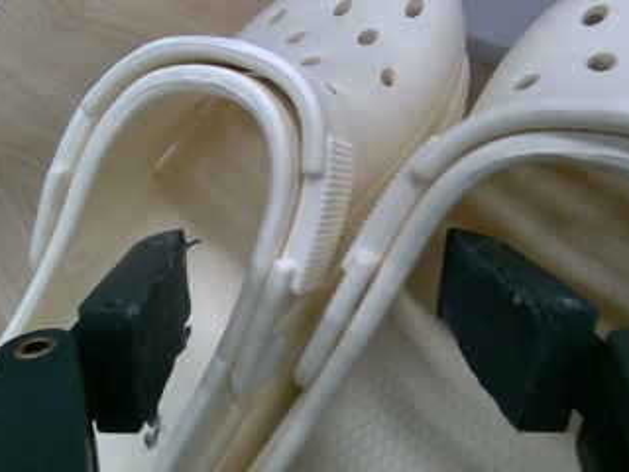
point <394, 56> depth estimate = 14 centimeters
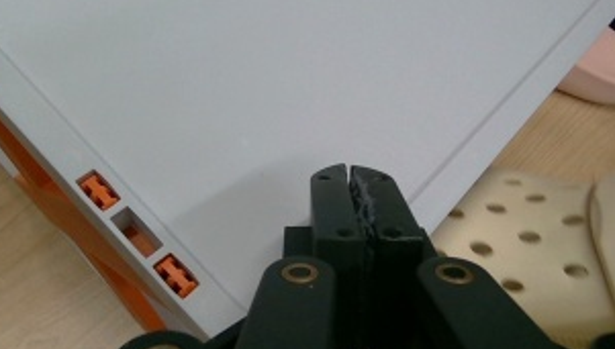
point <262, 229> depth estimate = 11 centimeters
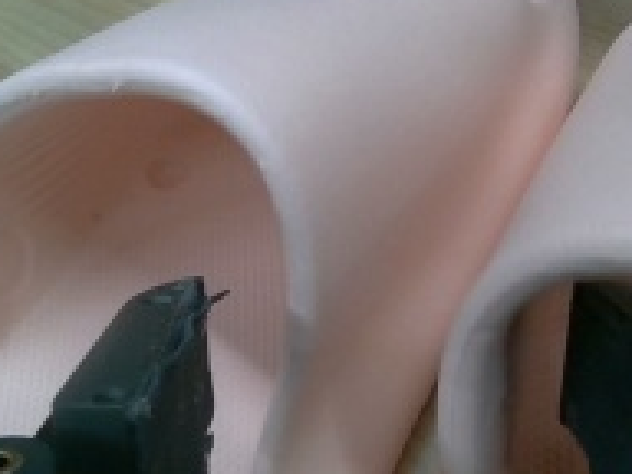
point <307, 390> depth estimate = 10 centimeters
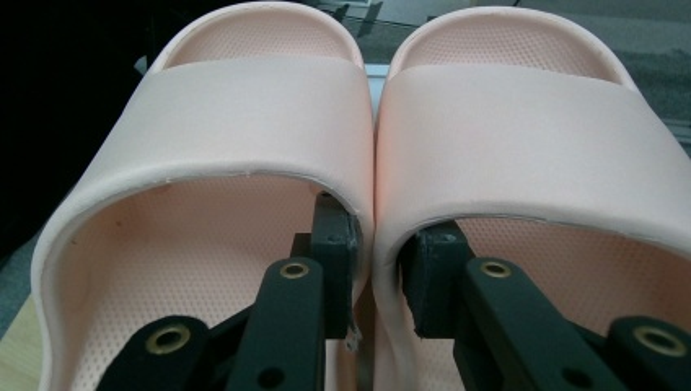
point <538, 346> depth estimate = 5 centimeters
